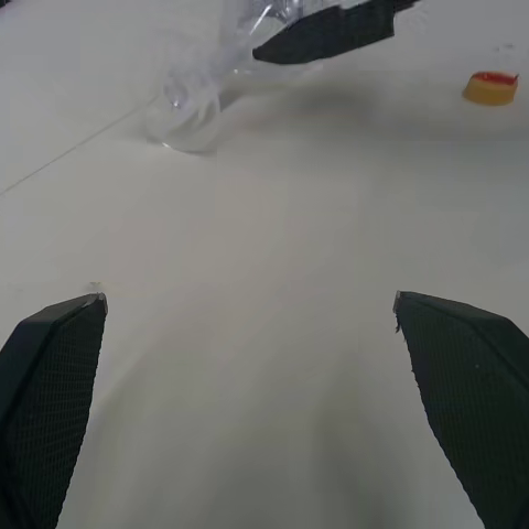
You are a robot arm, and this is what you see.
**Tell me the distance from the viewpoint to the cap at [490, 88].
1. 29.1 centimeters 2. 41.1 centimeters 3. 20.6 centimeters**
1.

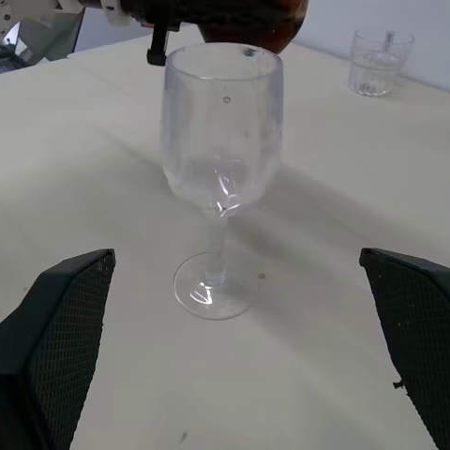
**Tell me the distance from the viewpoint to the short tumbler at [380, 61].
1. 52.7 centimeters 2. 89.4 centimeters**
1.

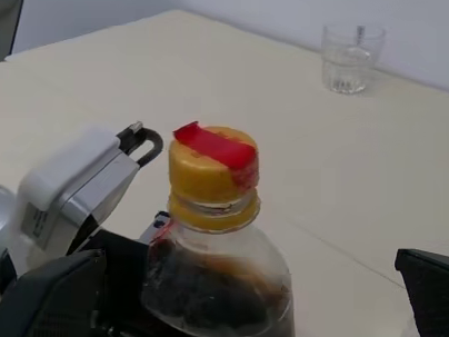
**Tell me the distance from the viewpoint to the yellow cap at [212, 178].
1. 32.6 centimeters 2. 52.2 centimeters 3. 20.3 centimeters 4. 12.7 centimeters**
4.

